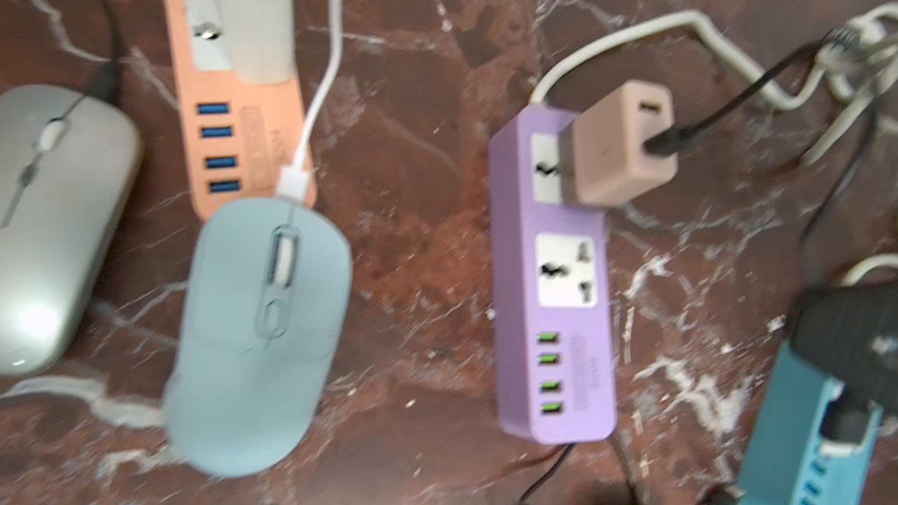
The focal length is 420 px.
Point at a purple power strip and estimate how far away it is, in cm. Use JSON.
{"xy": [564, 414], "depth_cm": 20.0}
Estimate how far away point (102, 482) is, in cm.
17.2
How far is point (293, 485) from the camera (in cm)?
19.1
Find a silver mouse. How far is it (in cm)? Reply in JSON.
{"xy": [18, 220], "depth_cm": 15.3}
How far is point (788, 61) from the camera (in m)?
0.318
